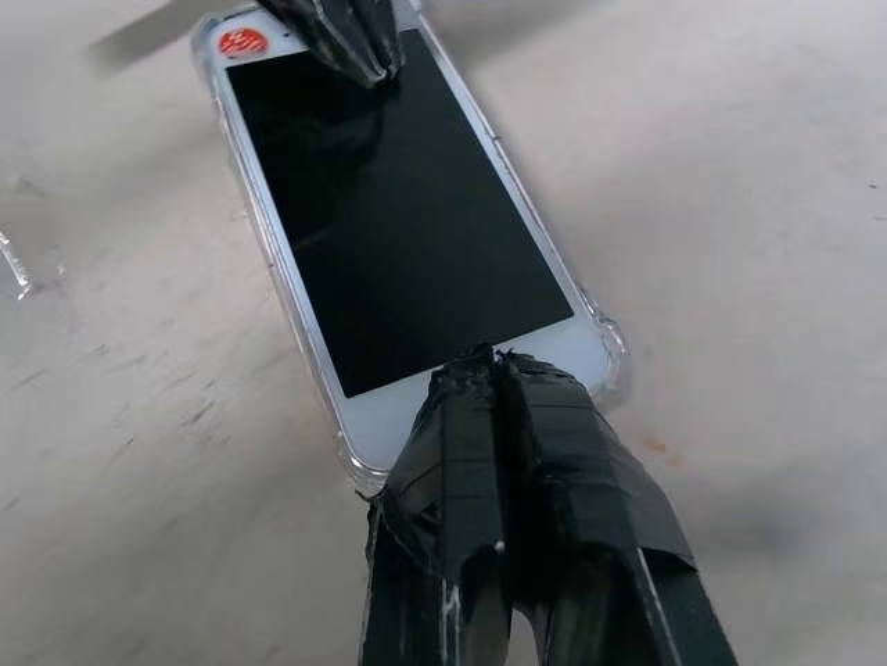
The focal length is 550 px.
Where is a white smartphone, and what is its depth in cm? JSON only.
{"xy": [463, 278], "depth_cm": 11.4}
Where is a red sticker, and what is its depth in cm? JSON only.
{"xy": [244, 42], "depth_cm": 13.7}
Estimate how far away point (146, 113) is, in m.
0.136
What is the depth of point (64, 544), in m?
0.102
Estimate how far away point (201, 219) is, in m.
0.126
